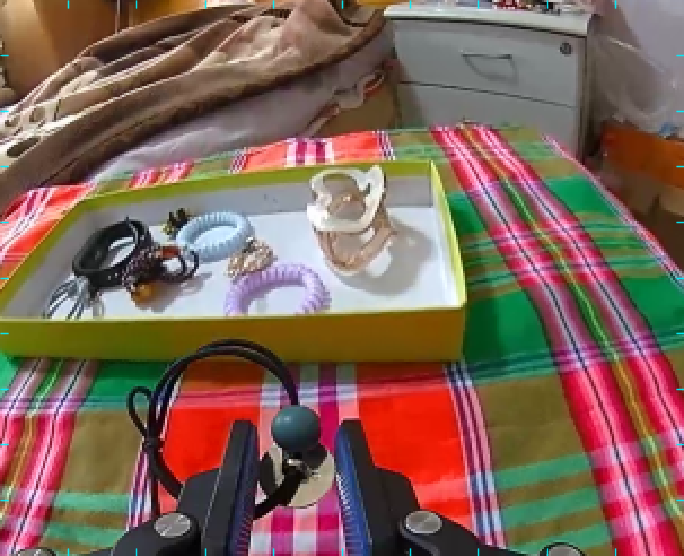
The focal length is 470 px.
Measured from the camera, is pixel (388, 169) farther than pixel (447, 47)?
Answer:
No.
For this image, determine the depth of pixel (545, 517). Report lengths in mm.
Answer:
146mm.
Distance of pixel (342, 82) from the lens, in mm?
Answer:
855mm.
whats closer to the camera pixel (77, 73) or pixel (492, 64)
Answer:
Pixel (492, 64).
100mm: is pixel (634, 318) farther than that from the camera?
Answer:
Yes.
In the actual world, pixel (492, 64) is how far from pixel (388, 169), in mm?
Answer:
639mm.
